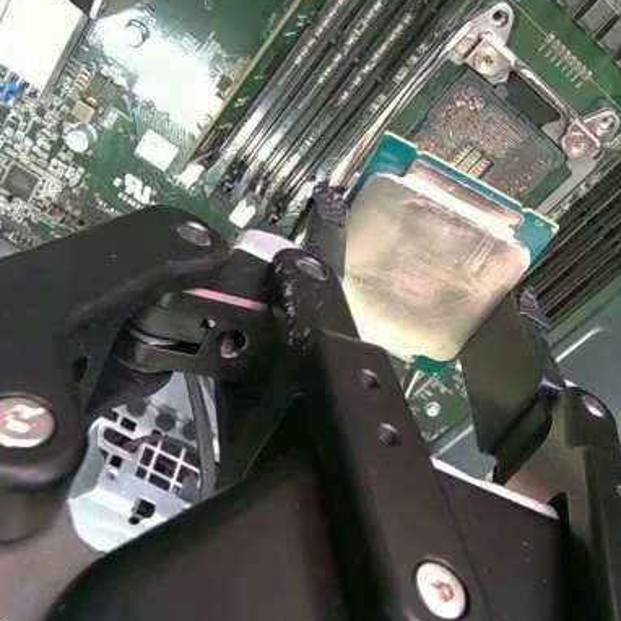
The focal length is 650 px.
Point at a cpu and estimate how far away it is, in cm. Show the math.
Location: (434, 252)
Edge pixels: (346, 216), (498, 302)
Span in pixels = sqrt((498 - 346)^2 + (302 - 216)^2) = 175 px
Actual span: about 4.1 cm
Depth = focal length * actual span / span in pixels = 650 * 4.1 / 175 = 15.2 cm
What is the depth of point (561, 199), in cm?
25.2
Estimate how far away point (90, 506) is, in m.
0.24
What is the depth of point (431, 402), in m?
0.31
